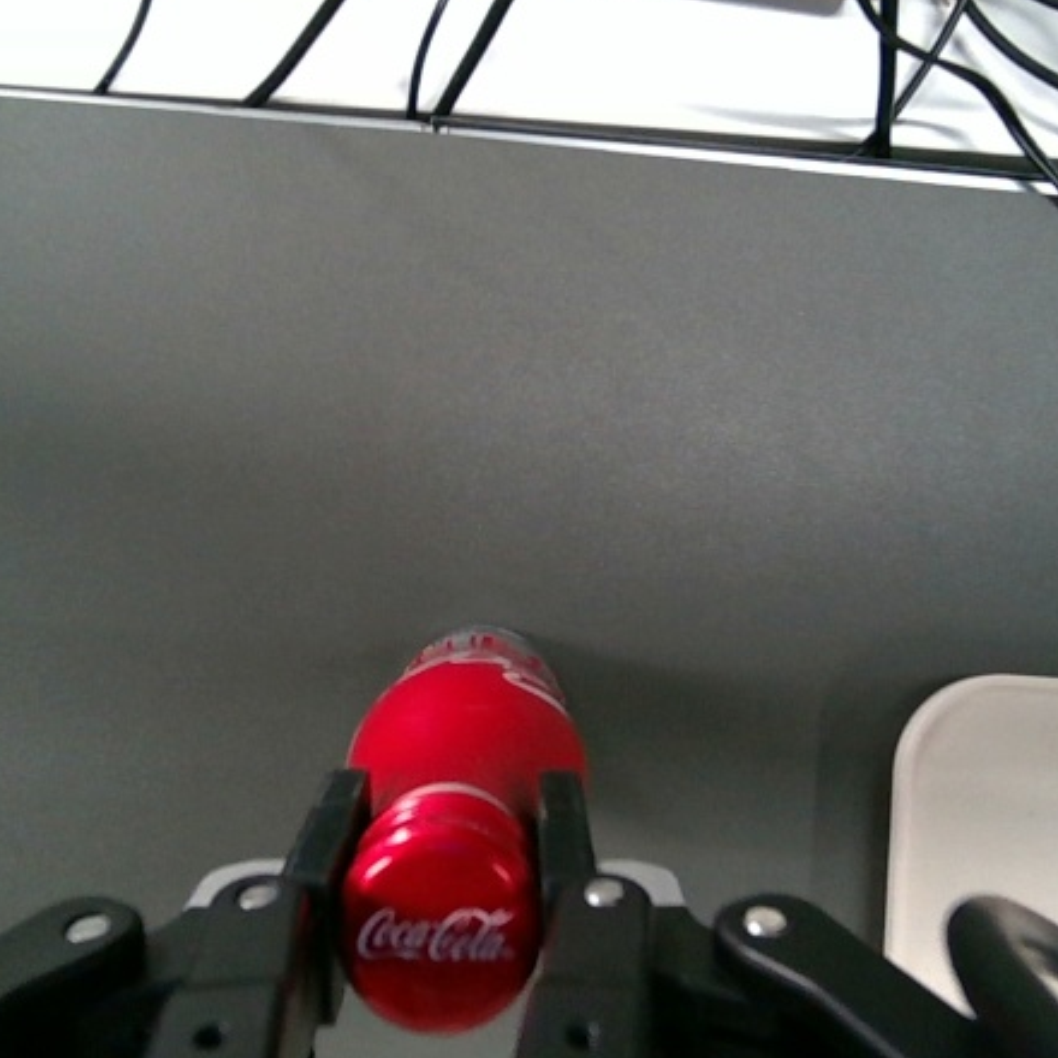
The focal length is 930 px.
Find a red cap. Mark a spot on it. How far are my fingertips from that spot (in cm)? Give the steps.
Where the fingertips would meet: at (440, 822), depth ≈ 15.5 cm
Red cap: at (443, 922), depth ≈ 12.0 cm
Forward = object depth − fingertip depth = 12.0 − 15.5 = -3.5 cm
Right of the fingertips ≈ 0.3 cm
Down from the fingertips ≈ 0.1 cm
Total distance = √(forward² + right² + down²) = √((-3.5)² + 0.3² + 0.1²) = 3.5 cm
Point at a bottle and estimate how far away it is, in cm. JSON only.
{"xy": [458, 741], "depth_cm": 15.6}
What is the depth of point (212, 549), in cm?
30.3
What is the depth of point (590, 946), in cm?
9.8
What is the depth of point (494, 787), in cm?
14.4
